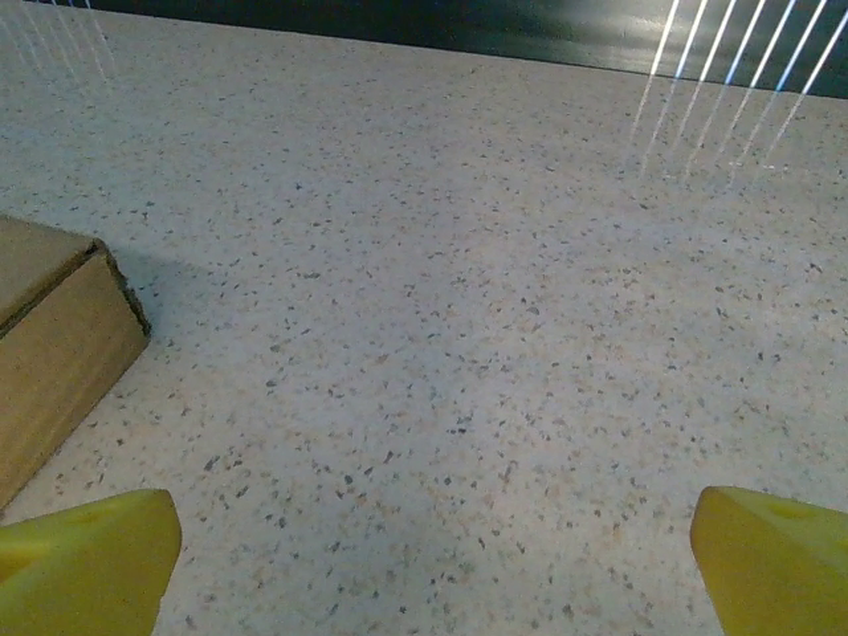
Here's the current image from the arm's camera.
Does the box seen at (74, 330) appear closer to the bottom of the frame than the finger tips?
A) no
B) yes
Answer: A)
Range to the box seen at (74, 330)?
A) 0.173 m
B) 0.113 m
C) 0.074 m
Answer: A)
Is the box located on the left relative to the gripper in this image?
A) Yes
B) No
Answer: A)
